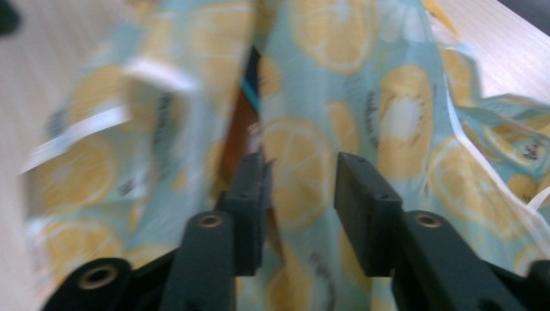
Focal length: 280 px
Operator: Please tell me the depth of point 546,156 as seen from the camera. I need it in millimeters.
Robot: 254 millimeters.
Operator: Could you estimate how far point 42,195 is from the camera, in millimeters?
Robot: 175 millimeters.
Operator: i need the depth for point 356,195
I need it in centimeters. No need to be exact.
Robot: 9 centimeters.
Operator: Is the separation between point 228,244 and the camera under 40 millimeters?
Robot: No.
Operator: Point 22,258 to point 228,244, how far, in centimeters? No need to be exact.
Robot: 20 centimeters.
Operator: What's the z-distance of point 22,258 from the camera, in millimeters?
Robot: 178 millimeters.
